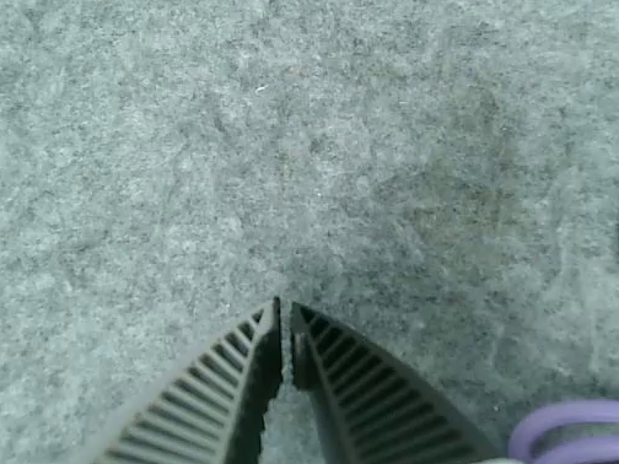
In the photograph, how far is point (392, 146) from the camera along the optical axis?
172 millimetres

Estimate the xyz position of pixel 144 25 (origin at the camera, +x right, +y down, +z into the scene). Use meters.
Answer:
(-0.056, -0.070, 0.190)

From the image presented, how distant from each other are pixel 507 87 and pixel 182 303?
0.397ft

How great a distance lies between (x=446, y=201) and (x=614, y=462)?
0.270ft

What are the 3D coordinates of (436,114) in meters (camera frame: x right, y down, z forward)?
(0.040, -0.037, 0.174)

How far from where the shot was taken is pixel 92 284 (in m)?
0.165

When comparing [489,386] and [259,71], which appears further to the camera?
[259,71]

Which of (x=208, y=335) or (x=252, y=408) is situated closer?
(x=252, y=408)

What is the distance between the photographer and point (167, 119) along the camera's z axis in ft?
0.587

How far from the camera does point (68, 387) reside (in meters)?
0.157

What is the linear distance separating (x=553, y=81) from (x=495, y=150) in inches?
1.23

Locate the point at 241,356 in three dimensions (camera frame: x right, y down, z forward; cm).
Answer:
(-1.3, 2.5, 11.1)

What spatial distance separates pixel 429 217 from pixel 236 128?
0.067 m

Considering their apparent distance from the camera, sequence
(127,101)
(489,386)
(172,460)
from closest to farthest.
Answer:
(172,460) < (489,386) < (127,101)

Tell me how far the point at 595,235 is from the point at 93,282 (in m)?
0.147

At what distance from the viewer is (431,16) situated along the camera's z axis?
185mm

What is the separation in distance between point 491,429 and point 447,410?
0.221 ft

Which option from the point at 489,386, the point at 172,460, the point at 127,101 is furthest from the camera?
the point at 127,101

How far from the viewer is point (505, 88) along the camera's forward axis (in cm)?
17.5

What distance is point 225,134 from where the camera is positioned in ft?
0.579

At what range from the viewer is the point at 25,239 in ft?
0.559

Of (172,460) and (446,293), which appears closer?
(172,460)

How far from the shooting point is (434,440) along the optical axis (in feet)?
0.278
